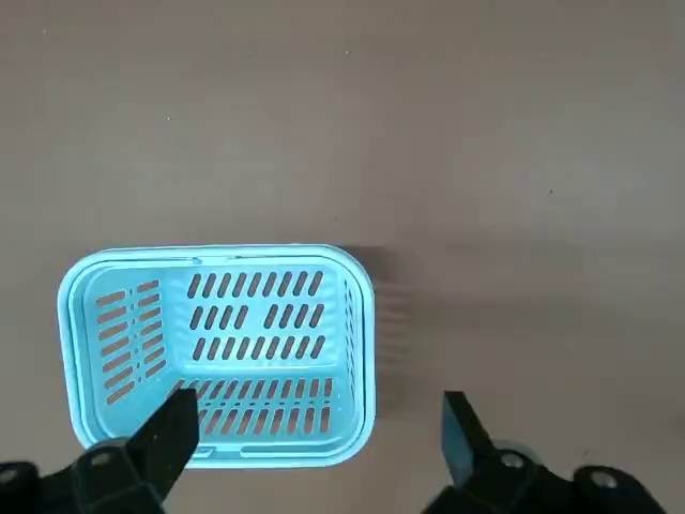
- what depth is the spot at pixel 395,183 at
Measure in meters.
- Somewhere near 0.574 meters.
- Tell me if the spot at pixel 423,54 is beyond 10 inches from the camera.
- Yes.
